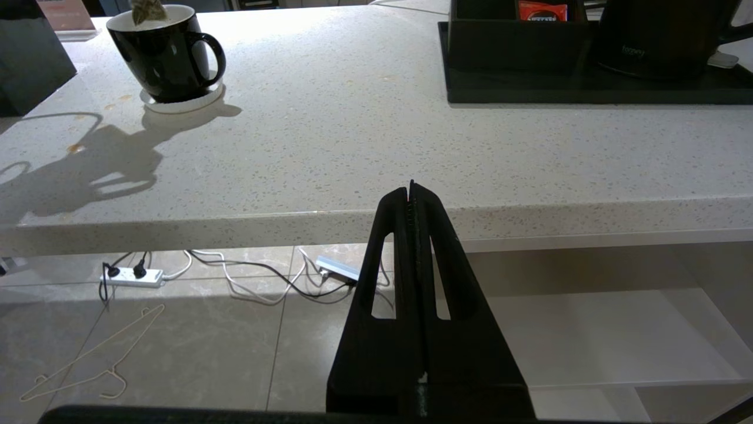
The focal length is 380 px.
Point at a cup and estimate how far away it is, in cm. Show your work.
Pixel: (163, 52)
Edge pixels: (132, 72), (200, 30)
Size in pixels = sqrt((200 - 132)^2 + (72 - 30)^2) = 80 px
True size ≈ 8.9 cm
Depth = focal length * true size / size in pixels = 380 * 8.9 / 80 = 42.3 cm
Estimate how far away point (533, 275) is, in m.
0.74
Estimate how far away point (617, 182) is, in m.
0.32
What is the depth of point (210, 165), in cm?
36.5
